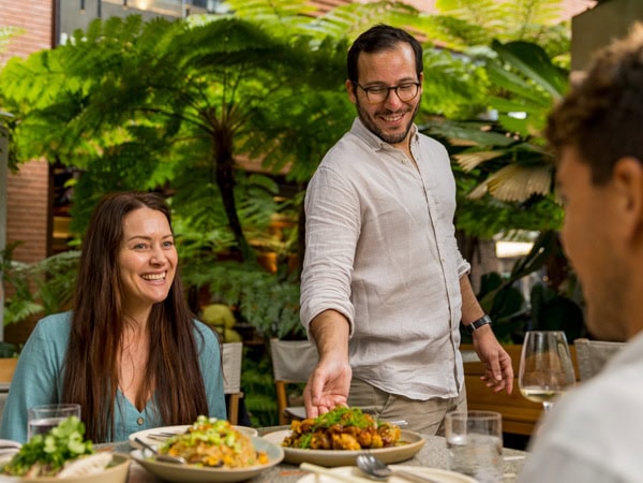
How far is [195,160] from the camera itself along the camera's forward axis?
20.9ft

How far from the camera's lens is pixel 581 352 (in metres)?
2.85

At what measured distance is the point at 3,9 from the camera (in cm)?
837

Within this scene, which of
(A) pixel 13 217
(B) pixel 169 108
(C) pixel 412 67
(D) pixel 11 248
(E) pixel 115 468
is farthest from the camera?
(A) pixel 13 217

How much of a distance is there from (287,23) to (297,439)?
5196 mm

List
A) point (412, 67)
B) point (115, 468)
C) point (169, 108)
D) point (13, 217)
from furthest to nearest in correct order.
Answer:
1. point (13, 217)
2. point (169, 108)
3. point (412, 67)
4. point (115, 468)

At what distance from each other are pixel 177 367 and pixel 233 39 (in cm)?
400

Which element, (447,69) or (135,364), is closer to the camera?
(135,364)

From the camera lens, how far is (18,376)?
2191 mm

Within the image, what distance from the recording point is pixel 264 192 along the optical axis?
263 inches

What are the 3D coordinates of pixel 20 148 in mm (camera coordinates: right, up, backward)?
(-2280, 703, -6562)

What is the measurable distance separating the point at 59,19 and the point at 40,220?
200 cm

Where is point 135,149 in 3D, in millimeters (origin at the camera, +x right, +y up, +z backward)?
(-1347, 664, -6266)

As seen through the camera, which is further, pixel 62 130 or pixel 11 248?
pixel 62 130

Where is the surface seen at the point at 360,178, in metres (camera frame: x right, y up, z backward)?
(0.11, 0.17, -2.32)

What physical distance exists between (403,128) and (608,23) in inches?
64.5

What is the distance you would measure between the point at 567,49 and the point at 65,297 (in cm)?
496

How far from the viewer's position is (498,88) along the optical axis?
8.70 meters

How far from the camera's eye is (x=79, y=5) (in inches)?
337

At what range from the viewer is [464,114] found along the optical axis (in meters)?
8.13

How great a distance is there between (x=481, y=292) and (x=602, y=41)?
117 inches

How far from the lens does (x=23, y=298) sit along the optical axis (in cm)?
687

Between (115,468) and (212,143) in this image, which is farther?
(212,143)
